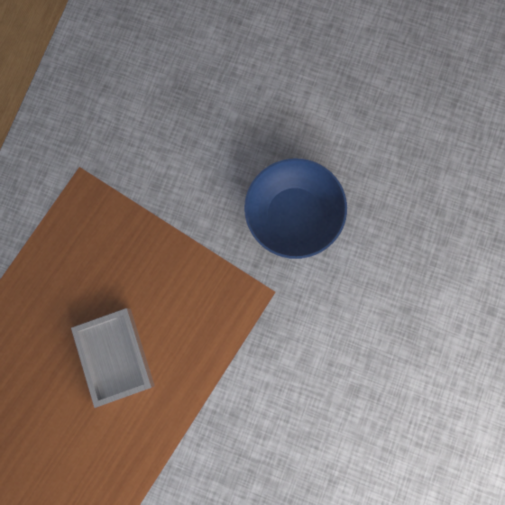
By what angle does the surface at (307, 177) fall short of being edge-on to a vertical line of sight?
About 46°.
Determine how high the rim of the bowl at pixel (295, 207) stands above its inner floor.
About 0.028 m.
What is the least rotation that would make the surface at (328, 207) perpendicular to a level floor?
About 53°.
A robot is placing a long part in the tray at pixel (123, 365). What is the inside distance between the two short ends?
About 0.070 m.
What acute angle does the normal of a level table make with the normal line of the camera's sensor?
About 9°.
